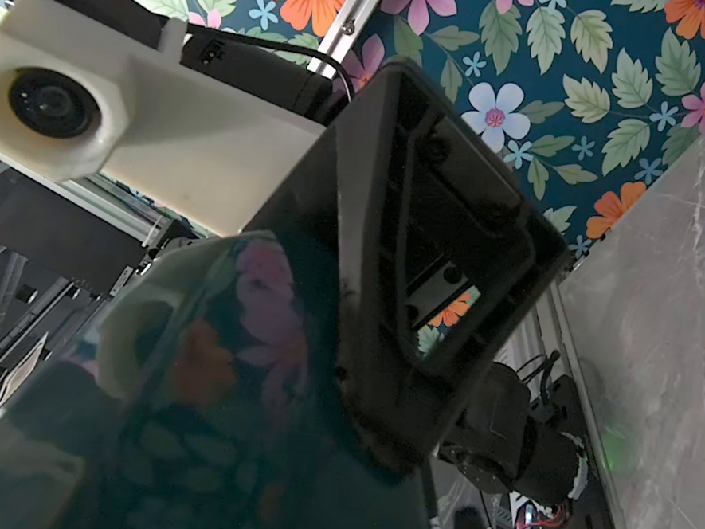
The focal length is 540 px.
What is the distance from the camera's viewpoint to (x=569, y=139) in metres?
0.652

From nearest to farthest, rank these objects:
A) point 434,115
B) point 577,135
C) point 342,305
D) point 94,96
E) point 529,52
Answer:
point 342,305 → point 434,115 → point 94,96 → point 529,52 → point 577,135

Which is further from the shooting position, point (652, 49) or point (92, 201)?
point (92, 201)

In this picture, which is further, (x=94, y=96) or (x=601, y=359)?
(x=601, y=359)

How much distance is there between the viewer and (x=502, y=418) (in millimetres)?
443

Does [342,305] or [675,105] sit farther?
[675,105]

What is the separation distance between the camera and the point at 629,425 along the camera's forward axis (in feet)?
1.514

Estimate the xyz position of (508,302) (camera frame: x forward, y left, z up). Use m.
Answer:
(0.121, -0.037, -0.008)

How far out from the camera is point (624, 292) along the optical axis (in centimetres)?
54.5

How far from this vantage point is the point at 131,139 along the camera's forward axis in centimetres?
18.7

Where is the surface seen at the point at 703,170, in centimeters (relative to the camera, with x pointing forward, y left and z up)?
(51.7, -37.4, 9.3)

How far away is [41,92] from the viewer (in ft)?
0.500

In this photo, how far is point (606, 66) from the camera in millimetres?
598

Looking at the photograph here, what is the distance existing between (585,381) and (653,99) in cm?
33.7

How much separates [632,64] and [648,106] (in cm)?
5.6

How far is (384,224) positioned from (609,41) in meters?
0.609

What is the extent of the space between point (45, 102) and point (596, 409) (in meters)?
0.511

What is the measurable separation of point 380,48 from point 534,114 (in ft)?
0.678

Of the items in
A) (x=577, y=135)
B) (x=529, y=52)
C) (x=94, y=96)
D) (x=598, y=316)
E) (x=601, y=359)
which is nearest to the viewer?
(x=94, y=96)

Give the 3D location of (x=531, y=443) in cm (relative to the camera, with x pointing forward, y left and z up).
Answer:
(47.2, -16.5, -15.0)

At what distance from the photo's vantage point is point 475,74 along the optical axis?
2.075 ft

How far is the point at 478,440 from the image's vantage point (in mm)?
430

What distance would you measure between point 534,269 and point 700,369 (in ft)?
1.274
